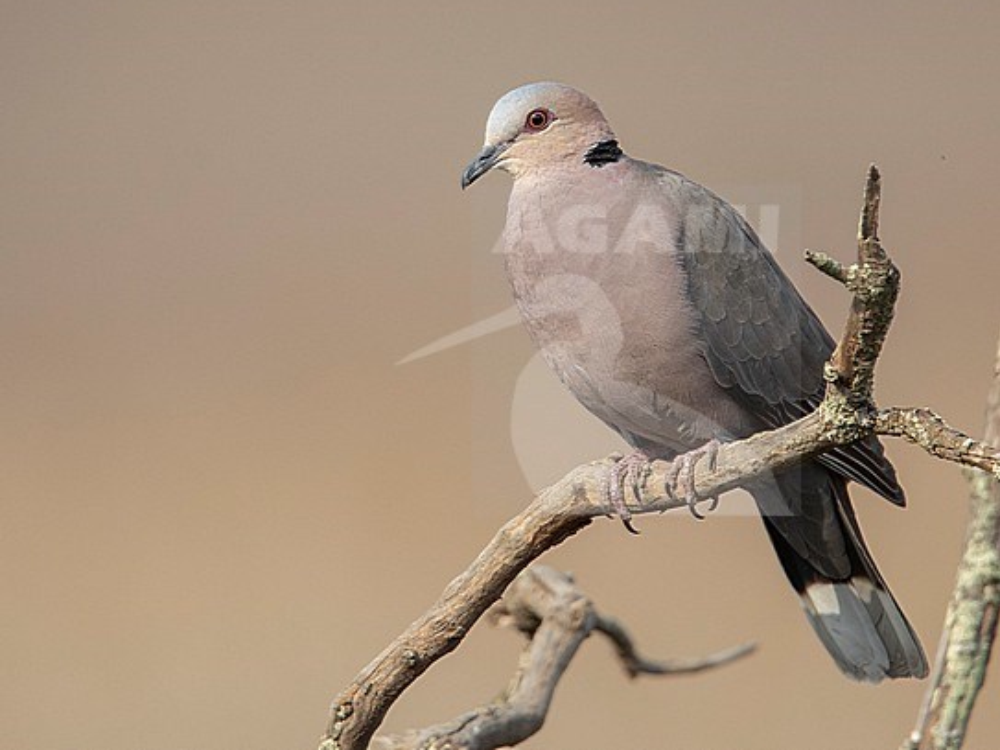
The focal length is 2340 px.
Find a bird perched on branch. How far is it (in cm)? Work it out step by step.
Position in the image: (689, 349)
Edges: (507, 94), (921, 675)
Size in pixels = √((921 − 507)² + (675 − 94)²) = 713 px
Physical size ≈ 28.0 cm
Depth = focal length × physical size / size in pixels = 2340 × 28.0 / 713 = 91.9 cm
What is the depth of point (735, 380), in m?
0.939
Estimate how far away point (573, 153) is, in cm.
89.3
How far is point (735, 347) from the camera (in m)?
0.940
